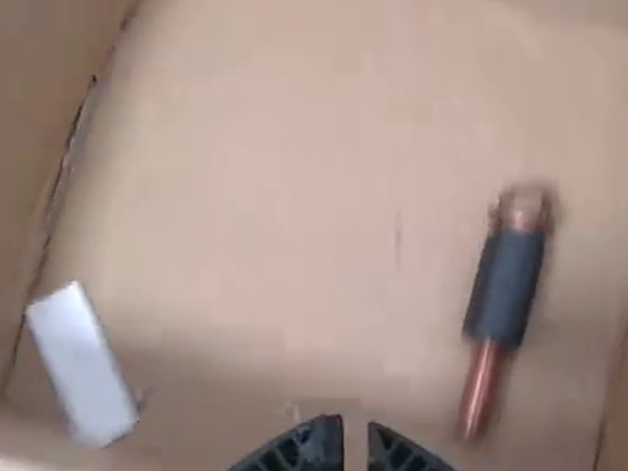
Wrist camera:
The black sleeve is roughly 1.8 cm across.
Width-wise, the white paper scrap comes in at 2.0 cm.
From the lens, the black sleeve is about 20.1 cm away.
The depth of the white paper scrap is 21.6 cm.
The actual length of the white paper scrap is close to 5.1 cm.
